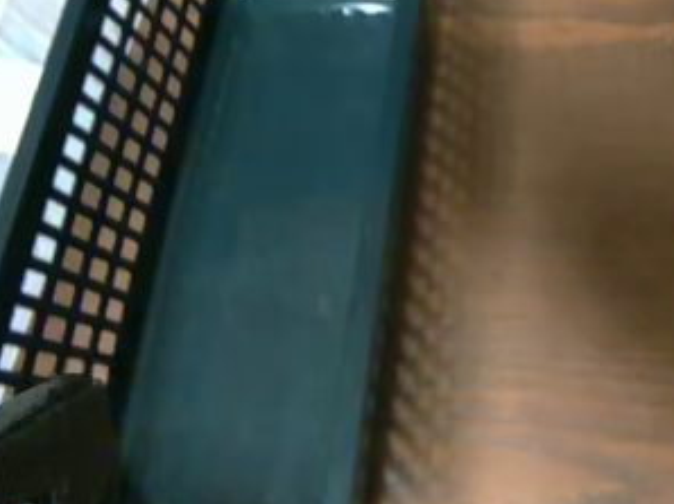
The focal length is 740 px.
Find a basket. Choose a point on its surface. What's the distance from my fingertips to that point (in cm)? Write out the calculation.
Where the fingertips would meet: pixel (446, 442), depth ≈ 9.5 cm
Basket: pixel (186, 270), depth ≈ 31.1 cm
Forward = object depth - fingertip depth = 31.1 - 9.5 = 21.6 cm
Right of the fingertips ≈ -11.1 cm
Down from the fingertips ≈ 0.6 cm
Total distance = sqrt(forward^2 + right^2 + down^2) = sqrt(21.6^2 + (-11.1)^2 + 0.6^2) = 24.3 cm
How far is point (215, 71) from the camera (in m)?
0.343
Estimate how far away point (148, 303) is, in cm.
30.4
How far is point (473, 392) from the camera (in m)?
0.281
